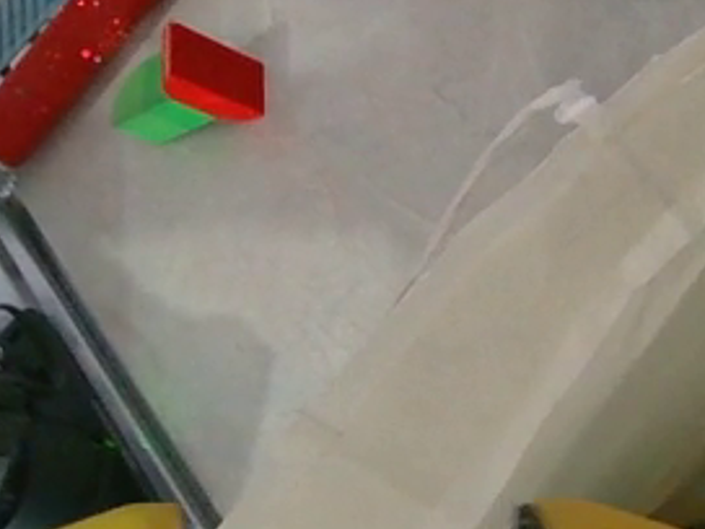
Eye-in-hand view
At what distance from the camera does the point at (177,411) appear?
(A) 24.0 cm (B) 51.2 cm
B
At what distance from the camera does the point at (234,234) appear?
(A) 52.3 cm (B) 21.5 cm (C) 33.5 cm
A
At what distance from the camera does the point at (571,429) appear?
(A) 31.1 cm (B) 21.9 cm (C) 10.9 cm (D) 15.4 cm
B
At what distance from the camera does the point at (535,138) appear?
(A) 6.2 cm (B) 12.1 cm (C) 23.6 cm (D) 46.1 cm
D
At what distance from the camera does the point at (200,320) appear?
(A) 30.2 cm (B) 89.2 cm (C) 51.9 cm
C
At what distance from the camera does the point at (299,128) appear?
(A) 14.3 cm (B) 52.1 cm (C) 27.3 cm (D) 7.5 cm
B
